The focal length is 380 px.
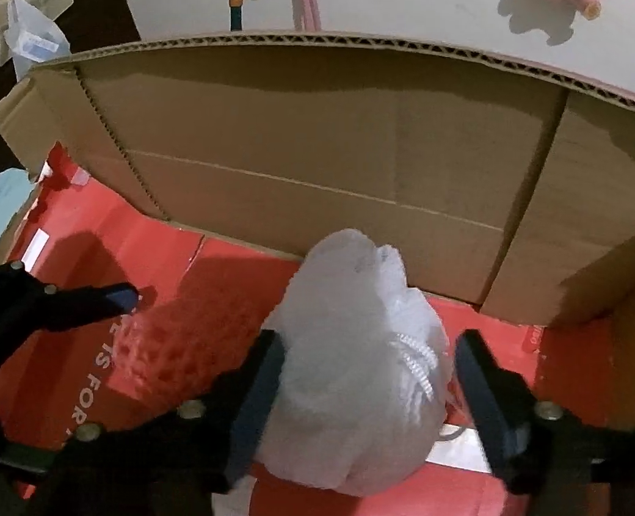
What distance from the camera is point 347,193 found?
14.9cm

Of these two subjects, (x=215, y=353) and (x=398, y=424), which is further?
(x=215, y=353)

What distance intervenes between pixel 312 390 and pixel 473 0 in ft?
2.983

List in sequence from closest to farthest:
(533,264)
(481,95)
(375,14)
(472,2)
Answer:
(481,95), (533,264), (472,2), (375,14)

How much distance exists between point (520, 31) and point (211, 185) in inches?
34.13

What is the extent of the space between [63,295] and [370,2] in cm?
94.1

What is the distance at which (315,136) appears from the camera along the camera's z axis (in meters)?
0.129

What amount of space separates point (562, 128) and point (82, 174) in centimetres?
28.4

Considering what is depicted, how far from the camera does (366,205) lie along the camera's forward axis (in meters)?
0.150

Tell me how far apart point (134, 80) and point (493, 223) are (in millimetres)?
162

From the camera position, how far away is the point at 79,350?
20.8 centimetres

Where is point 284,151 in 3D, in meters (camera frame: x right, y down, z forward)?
(-0.013, -0.041, 0.143)

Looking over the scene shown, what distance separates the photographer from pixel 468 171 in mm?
113

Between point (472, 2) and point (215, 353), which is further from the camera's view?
point (472, 2)

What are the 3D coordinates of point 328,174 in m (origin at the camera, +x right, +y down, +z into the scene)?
(0.004, -0.033, 0.144)

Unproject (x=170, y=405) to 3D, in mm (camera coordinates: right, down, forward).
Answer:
(-82, 80, 184)

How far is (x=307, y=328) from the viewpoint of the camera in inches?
4.74

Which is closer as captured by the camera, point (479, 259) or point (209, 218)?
point (479, 259)

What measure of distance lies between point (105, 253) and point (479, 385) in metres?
0.244

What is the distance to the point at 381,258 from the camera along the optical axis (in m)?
0.130

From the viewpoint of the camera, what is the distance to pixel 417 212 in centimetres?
14.2

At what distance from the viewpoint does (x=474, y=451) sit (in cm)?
15.0

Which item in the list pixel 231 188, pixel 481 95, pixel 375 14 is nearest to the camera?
pixel 481 95
